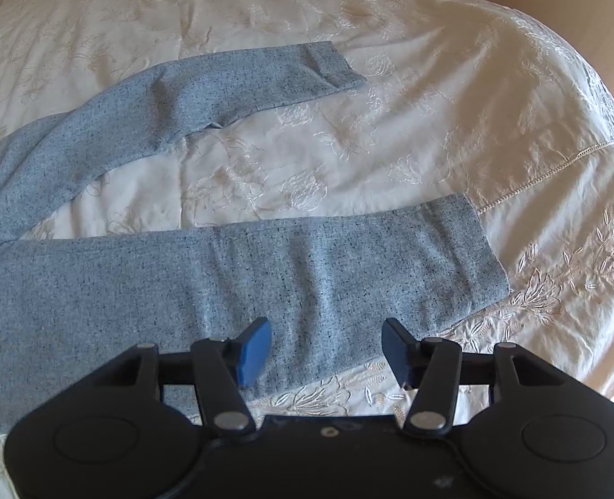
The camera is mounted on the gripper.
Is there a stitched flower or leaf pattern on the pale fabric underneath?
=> Yes, the pale fabric has flowers and leaves stitched into it.
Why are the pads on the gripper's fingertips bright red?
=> The fingertip pads are actually blue, not red.
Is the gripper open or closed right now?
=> The gripper is open, with a gap between its two fingers.
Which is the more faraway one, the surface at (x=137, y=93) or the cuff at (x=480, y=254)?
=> the surface at (x=137, y=93)
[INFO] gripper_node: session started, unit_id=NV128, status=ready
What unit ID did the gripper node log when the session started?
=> NV128
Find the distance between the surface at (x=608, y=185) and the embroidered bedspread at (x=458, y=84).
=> ~28.0 centimetres
